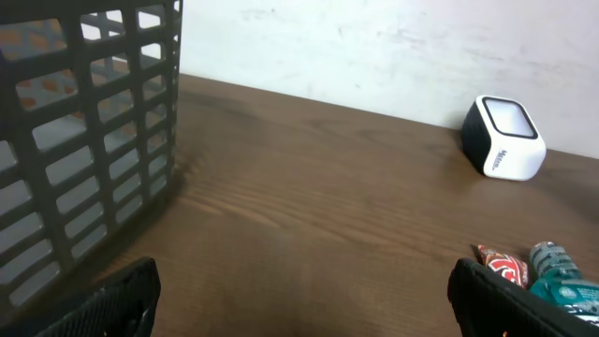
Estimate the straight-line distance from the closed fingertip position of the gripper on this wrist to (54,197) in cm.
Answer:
15.9

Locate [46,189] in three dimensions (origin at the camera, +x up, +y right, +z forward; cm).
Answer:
(-1.1, -13.8, 16.3)

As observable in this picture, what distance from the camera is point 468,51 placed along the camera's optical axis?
20.18 inches

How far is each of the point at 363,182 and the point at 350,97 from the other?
0.243m

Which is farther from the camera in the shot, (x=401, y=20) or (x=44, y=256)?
(x=401, y=20)

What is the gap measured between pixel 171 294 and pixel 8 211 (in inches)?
5.00

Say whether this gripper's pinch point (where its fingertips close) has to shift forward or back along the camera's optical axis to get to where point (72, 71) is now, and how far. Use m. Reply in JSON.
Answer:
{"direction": "forward", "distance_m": 0.056}

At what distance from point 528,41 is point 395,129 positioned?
0.250m

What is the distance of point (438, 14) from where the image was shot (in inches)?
19.24

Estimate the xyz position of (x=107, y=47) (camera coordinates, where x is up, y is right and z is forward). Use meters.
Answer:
(0.067, -0.106, 0.165)

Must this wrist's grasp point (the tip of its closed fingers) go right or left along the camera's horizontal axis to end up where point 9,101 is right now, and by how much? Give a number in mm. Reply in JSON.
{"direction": "left", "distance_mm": 123}

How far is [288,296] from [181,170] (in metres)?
0.201

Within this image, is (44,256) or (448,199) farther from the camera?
(448,199)

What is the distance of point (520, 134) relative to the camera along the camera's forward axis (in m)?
0.443

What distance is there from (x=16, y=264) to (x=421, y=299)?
298 mm

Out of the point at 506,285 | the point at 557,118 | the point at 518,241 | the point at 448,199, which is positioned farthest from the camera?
the point at 557,118

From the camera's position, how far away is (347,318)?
24.6 cm

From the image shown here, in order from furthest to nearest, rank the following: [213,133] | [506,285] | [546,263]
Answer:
[213,133], [546,263], [506,285]

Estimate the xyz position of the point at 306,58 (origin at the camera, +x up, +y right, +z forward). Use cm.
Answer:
(20.4, 1.0, 56.0)

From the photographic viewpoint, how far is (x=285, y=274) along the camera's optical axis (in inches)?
10.64

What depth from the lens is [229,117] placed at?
48.8 centimetres

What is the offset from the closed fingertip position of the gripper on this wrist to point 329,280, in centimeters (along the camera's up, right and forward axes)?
(-6.6, 2.7, 17.8)

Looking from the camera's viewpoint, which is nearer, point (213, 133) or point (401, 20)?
point (213, 133)

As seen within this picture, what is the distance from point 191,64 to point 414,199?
0.487 meters

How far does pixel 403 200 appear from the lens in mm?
382

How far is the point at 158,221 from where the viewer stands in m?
0.295

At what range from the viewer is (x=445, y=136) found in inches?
21.96
